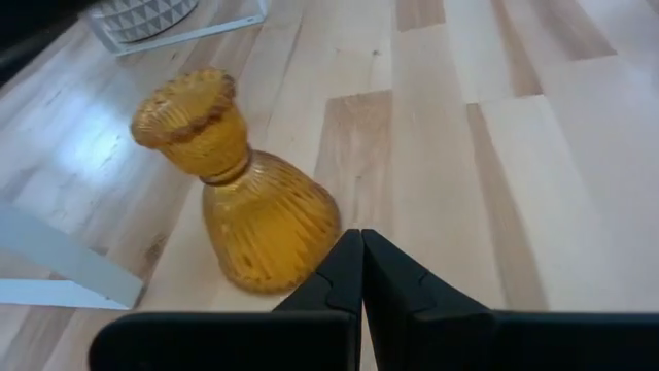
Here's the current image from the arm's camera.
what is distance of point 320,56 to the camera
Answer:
Depth: 11.0 inches.
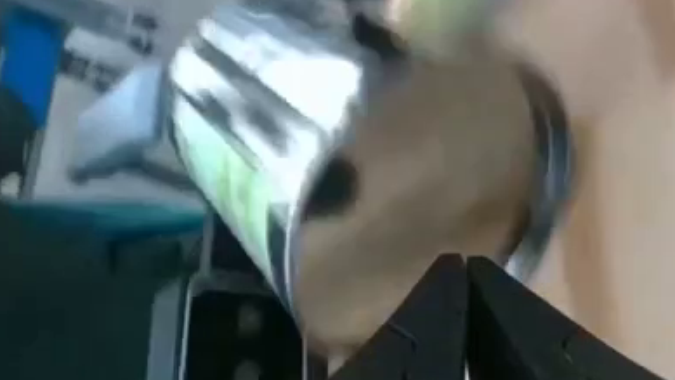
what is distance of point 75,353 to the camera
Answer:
Depth: 22.8 inches.
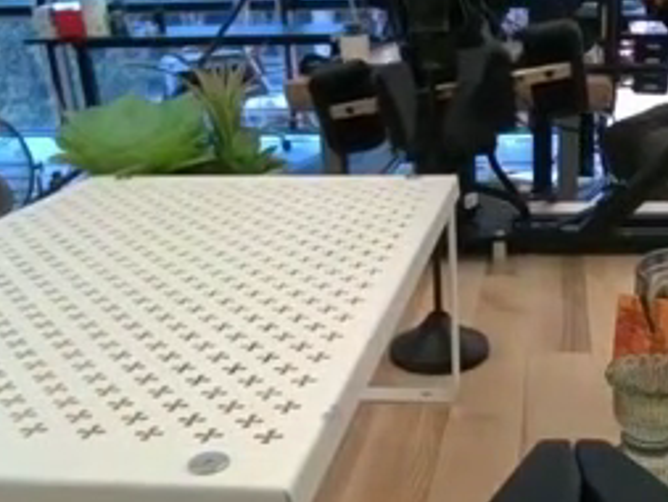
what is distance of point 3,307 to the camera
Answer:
Depth: 14.0 inches.
